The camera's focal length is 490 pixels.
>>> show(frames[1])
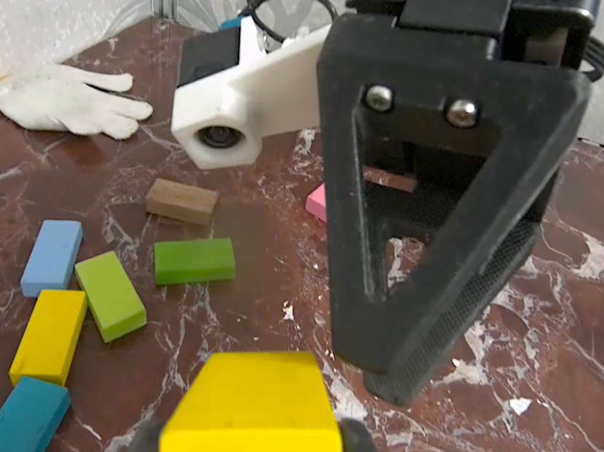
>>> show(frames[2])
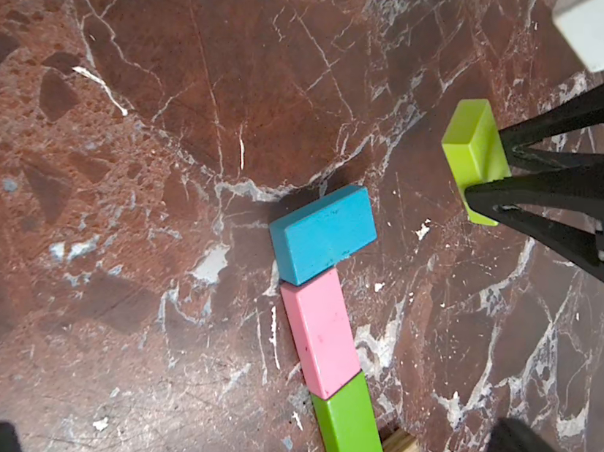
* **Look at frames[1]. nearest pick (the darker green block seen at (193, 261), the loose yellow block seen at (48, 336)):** loose yellow block
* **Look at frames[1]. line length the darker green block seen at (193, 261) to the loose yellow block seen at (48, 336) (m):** 0.110
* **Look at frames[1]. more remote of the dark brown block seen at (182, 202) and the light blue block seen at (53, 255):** dark brown block
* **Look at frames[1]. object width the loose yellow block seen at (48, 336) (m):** 0.035
